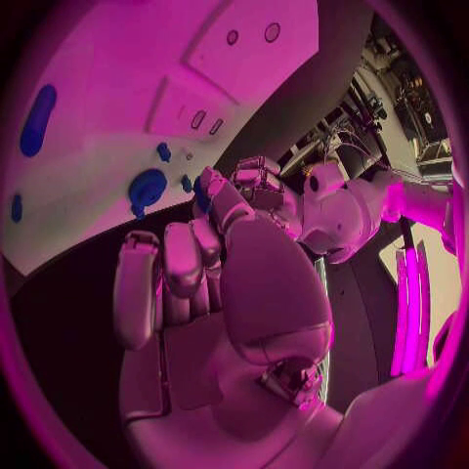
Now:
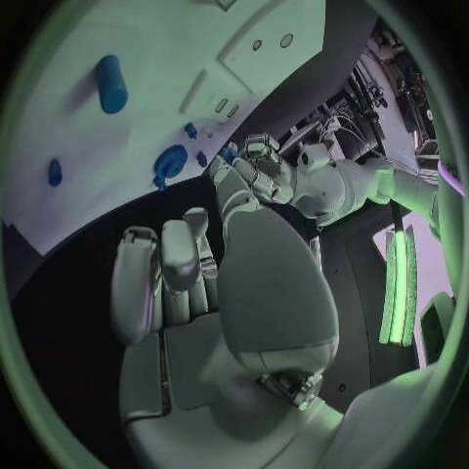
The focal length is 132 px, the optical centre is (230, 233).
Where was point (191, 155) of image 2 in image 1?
[171, 180]
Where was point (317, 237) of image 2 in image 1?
[321, 258]
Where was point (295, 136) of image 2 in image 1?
[296, 156]
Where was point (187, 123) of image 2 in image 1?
[159, 143]
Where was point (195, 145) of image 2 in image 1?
[174, 168]
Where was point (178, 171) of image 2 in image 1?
[157, 198]
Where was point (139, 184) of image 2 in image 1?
[113, 212]
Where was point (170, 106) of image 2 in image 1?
[131, 125]
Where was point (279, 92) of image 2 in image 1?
[273, 103]
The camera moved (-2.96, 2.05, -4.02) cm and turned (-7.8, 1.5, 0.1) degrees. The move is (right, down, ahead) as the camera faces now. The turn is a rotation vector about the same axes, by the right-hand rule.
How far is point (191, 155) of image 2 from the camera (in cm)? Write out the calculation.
Match in image 1: (171, 180)
Lens distortion: too large to triangulate
Estimated depth ~ 25.1 cm
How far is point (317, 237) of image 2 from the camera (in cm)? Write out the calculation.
Match in image 1: (321, 258)
Lens distortion: too large to triangulate
Estimated depth ~ 256.9 cm
